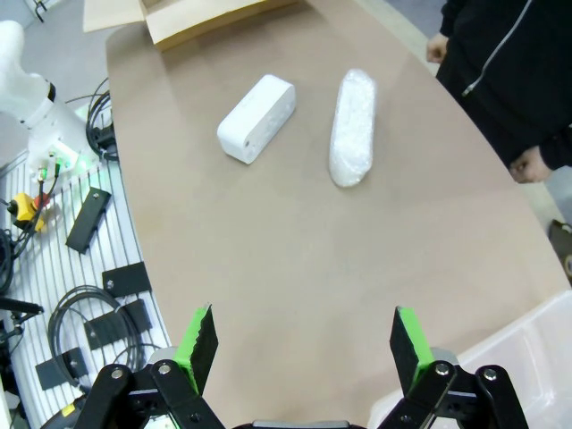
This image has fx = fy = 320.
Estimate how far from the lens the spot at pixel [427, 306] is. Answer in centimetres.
40.1
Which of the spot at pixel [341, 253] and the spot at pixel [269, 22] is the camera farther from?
spot at pixel [269, 22]
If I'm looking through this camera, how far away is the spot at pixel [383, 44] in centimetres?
57.6
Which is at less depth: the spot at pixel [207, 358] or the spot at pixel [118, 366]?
spot at pixel [118, 366]
